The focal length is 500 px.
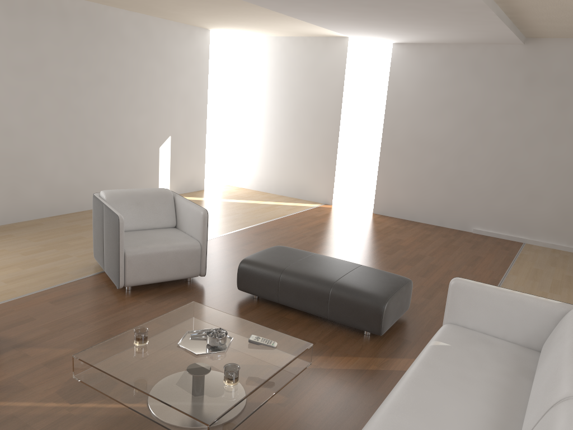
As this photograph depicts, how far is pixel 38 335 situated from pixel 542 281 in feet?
15.3

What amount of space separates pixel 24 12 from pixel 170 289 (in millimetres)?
3594

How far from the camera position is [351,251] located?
5.65 meters

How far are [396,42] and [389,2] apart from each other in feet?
9.45

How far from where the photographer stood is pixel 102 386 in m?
2.47

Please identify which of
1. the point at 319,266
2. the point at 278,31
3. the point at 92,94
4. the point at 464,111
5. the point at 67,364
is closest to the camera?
the point at 67,364

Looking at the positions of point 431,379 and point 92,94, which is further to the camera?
point 92,94

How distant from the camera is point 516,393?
235cm

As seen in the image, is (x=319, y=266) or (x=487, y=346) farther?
(x=319, y=266)

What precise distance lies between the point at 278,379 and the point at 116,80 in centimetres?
529

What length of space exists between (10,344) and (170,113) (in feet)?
16.3

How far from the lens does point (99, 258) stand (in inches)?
174

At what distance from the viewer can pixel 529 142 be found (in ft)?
21.0

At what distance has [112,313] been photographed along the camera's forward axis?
3.67m

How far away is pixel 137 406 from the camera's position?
2340mm

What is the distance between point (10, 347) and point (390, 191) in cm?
561

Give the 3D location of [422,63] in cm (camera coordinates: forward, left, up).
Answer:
(694, -190, 212)

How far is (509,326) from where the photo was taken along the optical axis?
2.87 metres

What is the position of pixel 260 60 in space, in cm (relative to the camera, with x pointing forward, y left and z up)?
(831, 44, 259)

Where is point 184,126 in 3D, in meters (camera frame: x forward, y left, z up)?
(7.81, 1.60, 1.39)

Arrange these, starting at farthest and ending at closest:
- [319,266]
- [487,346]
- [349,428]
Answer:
[319,266], [487,346], [349,428]

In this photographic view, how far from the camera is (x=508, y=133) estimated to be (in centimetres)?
651
